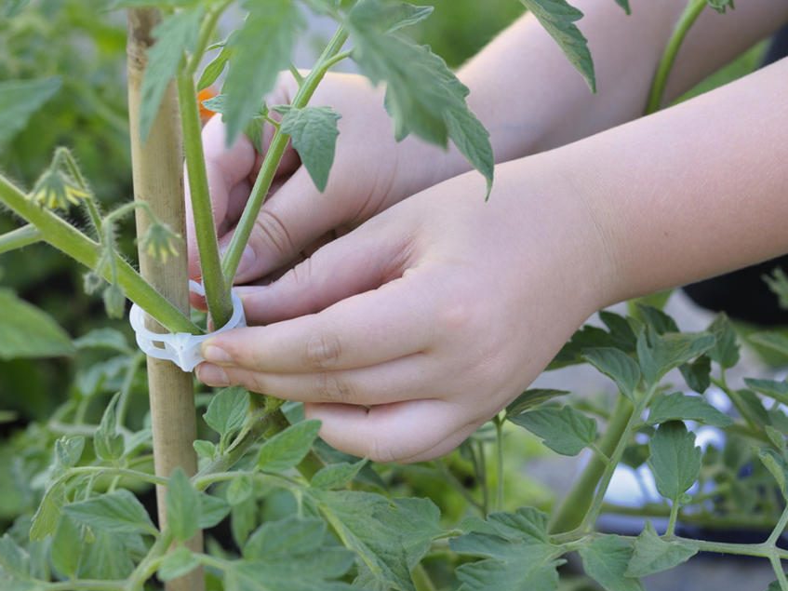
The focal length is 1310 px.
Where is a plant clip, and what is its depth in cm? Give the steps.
Pixel: (181, 341)
Opposite edges: (138, 345), (245, 320)
Size in pixels = sqrt((245 - 138)^2 + (345 - 320)^2) = 110 px
Physical size ≈ 3.3 cm
Distance = focal length * physical size / size in pixels = 1310 * 3.3 / 110 = 39.3 cm
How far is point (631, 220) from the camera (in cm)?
43.9
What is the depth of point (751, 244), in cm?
45.5
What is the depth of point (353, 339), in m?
0.400
